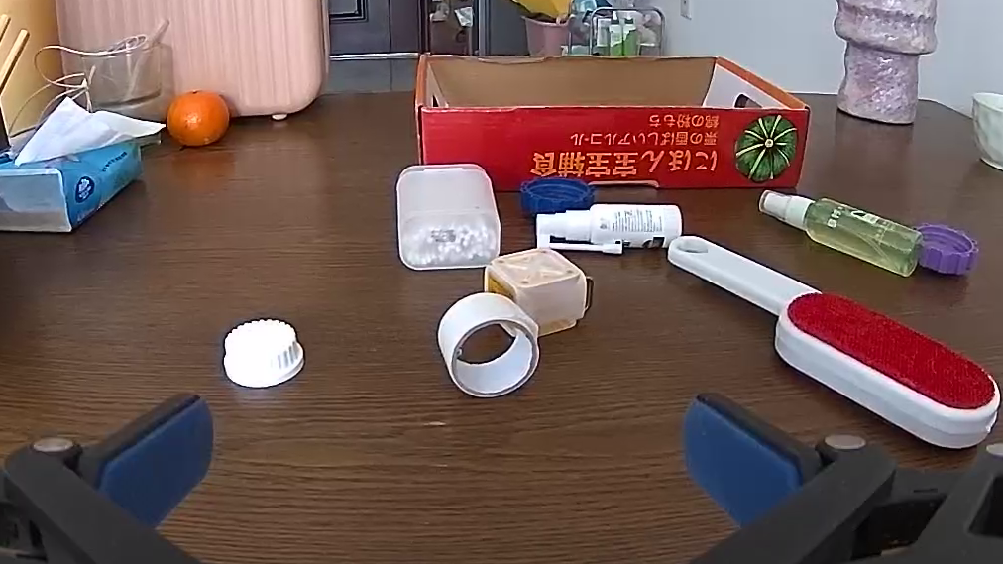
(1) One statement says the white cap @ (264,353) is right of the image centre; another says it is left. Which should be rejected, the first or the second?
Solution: The first
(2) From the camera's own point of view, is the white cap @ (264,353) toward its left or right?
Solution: Left
